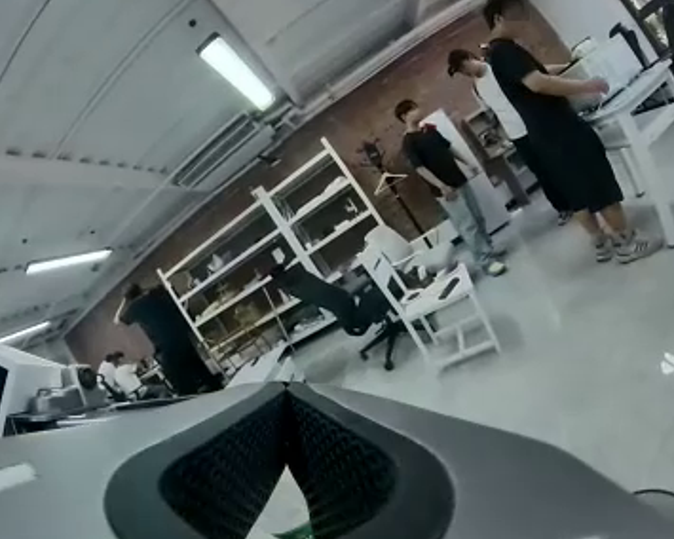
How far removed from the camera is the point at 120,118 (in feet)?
5.96

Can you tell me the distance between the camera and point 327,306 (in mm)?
2338

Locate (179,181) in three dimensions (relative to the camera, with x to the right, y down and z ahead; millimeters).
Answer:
(-2001, -1117, 3189)

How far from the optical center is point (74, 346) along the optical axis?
14.309 ft

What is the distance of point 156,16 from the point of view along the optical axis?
1.22 metres

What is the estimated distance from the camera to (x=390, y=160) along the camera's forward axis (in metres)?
3.58

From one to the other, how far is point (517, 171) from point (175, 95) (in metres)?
4.06

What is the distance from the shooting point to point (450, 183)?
2434mm

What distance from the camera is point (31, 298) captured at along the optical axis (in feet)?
10.35

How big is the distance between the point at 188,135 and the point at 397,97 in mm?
2690

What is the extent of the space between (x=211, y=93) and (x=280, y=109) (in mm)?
1020

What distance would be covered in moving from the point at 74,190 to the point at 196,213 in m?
1.96

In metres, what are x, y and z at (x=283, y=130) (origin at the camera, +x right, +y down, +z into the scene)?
(-0.673, -1.858, 3.486)

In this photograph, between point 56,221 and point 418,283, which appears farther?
point 56,221

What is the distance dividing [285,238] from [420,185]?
74.36 inches

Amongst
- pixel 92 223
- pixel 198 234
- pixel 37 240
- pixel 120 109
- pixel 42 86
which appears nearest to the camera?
pixel 42 86

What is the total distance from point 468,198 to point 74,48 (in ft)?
10.49

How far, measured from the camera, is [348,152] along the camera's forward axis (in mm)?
3599

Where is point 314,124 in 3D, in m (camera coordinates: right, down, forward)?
(-0.268, -1.965, 3.579)

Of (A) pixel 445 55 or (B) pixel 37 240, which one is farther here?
(A) pixel 445 55

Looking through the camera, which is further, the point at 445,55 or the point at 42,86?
the point at 445,55

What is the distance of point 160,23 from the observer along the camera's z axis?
4.221 ft

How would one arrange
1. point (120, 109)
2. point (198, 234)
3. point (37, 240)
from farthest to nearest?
point (198, 234) → point (37, 240) → point (120, 109)
